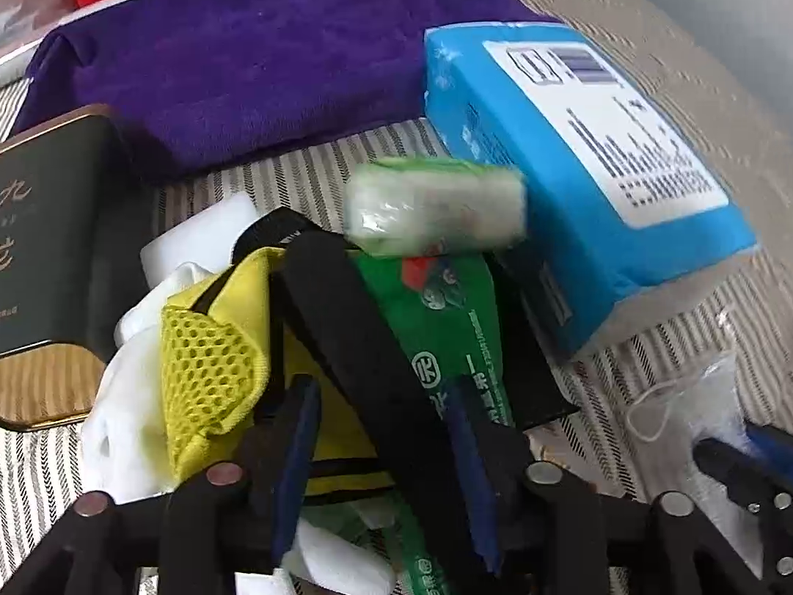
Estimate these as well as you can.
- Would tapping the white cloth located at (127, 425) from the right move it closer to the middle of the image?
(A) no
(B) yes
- A
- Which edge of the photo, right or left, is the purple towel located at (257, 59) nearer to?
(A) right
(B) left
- B
